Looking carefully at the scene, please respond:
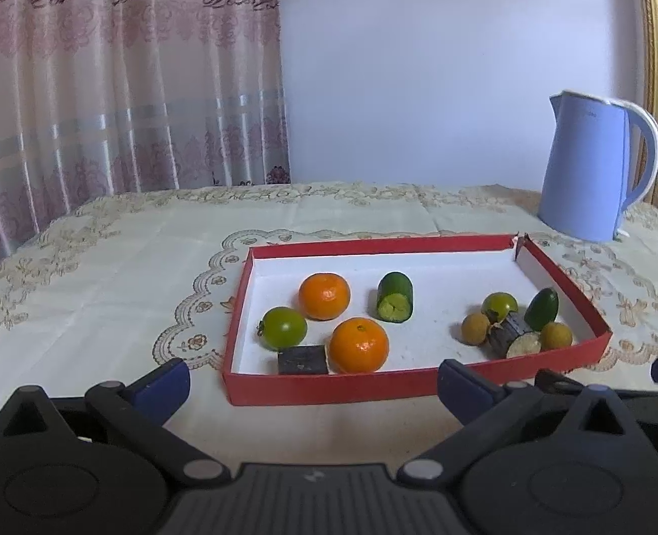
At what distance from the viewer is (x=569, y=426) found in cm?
6.5

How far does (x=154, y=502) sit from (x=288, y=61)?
140.9cm

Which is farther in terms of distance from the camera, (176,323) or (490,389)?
(176,323)

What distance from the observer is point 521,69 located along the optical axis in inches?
35.27

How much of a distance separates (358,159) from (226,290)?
1.00 metres

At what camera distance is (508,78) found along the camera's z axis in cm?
93.0

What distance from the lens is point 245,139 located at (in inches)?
49.09

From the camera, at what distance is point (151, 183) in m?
0.97

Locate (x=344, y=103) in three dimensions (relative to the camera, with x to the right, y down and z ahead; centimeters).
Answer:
(5.5, -56.1, 120.2)

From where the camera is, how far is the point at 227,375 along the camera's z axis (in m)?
0.23

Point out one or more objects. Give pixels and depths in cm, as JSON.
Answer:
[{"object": "shallow red cardboard tray", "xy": [334, 388], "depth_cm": 23.3}]

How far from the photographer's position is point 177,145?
3.147 feet

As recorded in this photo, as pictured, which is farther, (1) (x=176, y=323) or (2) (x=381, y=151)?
(2) (x=381, y=151)

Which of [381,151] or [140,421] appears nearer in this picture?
[140,421]

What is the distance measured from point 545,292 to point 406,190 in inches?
16.12

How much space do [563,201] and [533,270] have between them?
0.22m

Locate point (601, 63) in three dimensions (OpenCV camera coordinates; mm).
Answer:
(795, -587, 746)

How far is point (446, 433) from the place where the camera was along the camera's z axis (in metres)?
0.22
